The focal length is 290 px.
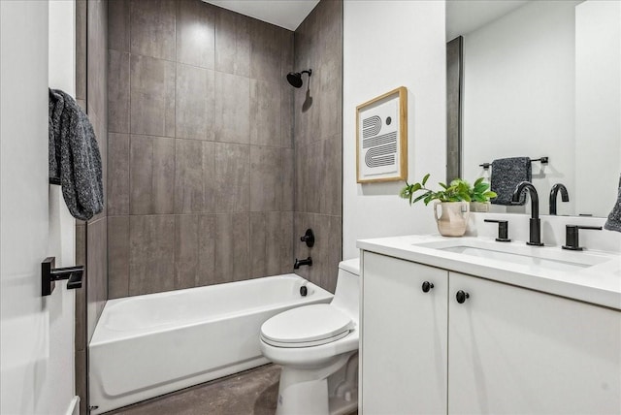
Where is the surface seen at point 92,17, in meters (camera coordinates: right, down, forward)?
(-1.10, -0.96, 1.49)

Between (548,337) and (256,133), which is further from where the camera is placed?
(256,133)

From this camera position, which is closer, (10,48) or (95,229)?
(10,48)

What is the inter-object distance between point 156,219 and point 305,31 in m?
1.98

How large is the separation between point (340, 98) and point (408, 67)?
61cm

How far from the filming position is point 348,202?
2.02 meters

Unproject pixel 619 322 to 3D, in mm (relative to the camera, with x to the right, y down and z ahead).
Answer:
(535, 199, 511)

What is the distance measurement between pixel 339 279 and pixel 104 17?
7.25 ft

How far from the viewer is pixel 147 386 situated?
1.60 m

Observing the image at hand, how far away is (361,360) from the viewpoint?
45.1 inches

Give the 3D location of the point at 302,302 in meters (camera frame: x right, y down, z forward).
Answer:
(-0.06, 0.65, 2.02)

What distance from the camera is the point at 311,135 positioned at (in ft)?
7.99

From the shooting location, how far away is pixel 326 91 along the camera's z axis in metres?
2.25

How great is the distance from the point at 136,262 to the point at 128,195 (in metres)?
0.48

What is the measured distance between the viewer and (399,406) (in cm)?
96

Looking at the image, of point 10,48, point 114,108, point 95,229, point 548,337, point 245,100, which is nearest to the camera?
point 10,48

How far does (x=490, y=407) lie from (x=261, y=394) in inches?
52.5

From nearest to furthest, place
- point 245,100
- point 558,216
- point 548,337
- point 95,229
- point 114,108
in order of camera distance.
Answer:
point 548,337 < point 558,216 < point 95,229 < point 114,108 < point 245,100

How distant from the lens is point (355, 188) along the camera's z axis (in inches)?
77.1

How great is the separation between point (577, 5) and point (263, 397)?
219 centimetres

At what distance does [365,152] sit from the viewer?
185cm

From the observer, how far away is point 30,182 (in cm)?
55

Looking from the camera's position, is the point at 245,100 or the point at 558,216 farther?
the point at 245,100
